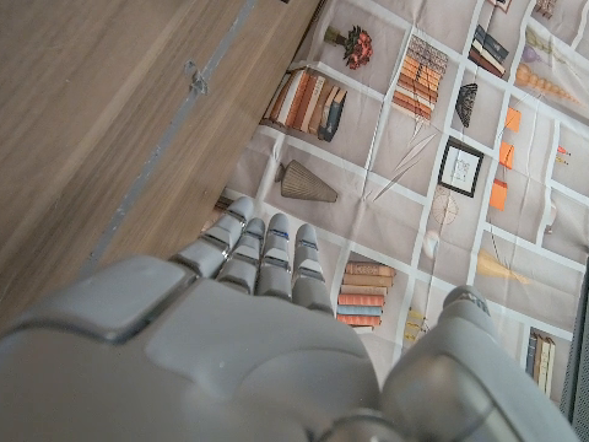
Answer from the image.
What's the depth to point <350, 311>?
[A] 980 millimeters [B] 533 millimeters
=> B
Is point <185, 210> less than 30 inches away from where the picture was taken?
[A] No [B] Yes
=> B
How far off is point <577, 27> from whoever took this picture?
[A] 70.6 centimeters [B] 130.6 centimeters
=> A
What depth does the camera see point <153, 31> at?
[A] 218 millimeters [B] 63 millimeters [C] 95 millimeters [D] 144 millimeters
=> A
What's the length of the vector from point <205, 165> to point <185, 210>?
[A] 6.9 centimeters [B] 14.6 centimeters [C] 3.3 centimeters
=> A
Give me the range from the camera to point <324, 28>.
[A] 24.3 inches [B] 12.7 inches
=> A
